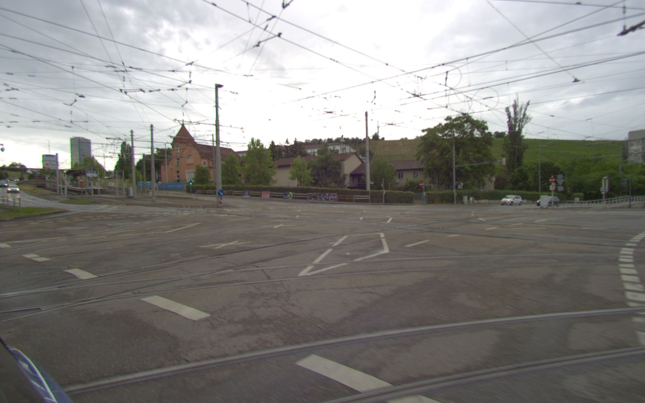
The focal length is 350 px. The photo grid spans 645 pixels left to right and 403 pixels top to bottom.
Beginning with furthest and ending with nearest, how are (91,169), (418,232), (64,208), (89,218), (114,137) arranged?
(91,169) → (114,137) → (64,208) → (89,218) → (418,232)

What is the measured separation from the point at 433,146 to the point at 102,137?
51065mm

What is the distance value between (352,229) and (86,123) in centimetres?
4740

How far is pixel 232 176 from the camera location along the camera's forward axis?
2513 inches

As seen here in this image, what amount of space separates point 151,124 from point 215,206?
106ft

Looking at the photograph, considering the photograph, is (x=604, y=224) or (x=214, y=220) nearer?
(x=214, y=220)

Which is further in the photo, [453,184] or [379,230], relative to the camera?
[453,184]

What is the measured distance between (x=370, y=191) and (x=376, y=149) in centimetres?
888

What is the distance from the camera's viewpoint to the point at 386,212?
15450 mm

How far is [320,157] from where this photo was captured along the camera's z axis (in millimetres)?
67734

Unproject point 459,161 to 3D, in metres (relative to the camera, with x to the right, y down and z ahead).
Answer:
(23.31, -6.61, 59.91)

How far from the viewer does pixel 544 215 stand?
52.8 feet

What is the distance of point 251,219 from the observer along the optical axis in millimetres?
10530

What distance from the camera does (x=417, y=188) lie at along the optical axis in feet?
193

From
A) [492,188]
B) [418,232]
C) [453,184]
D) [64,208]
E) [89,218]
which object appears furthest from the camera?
[492,188]

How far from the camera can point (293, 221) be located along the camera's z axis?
10.3 m

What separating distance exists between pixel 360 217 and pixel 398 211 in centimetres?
463

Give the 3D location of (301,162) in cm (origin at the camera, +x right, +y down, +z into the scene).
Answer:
(-327, -579, 5400)

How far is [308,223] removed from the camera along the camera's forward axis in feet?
33.5

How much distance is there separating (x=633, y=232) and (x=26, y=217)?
17239mm

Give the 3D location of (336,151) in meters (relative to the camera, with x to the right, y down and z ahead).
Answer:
(2.68, -9.72, 70.59)

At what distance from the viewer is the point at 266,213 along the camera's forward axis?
42.1 ft

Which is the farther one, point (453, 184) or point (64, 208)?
point (453, 184)
